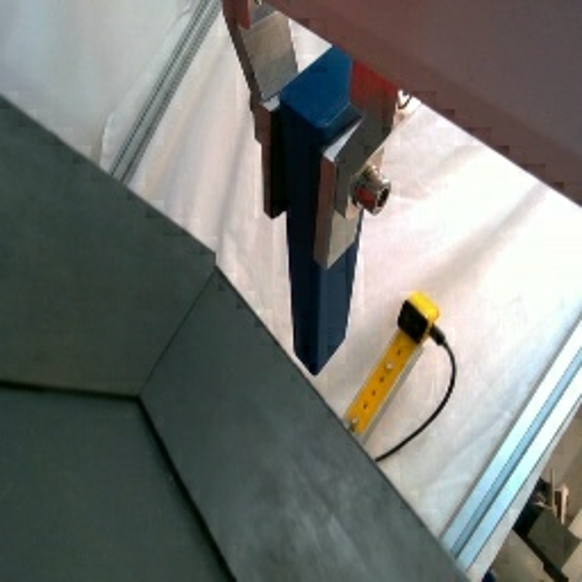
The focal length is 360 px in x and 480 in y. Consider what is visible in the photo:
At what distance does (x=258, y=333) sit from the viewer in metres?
0.557

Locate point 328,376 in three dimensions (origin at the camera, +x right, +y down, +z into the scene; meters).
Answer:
(0.078, 0.110, 0.629)

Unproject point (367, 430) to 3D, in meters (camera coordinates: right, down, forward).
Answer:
(0.125, 0.156, 0.537)

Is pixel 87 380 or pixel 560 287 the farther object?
pixel 560 287

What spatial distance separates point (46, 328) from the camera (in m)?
0.370

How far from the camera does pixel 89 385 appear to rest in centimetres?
41.0

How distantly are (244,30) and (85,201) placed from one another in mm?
378

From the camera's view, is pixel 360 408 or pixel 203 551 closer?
pixel 203 551

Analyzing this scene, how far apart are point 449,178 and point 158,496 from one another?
57.4 cm

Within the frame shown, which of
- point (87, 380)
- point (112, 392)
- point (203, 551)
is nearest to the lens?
point (203, 551)

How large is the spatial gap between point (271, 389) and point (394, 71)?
452 millimetres

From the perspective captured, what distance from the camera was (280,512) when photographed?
0.409m

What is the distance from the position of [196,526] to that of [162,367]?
0.577ft

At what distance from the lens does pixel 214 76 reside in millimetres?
892

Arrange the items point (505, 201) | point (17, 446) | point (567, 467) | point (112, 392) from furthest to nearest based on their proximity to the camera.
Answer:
1. point (567, 467)
2. point (505, 201)
3. point (112, 392)
4. point (17, 446)

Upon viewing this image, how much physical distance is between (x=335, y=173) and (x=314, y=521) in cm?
37.1

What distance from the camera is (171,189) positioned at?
2.894 ft

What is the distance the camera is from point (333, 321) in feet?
0.654

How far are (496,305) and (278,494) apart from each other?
14.96 inches

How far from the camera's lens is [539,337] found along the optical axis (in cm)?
49.0

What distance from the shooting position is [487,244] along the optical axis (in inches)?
21.88

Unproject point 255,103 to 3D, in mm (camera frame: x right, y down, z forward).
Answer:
(-10, -52, 129)

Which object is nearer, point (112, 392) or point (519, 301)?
point (112, 392)
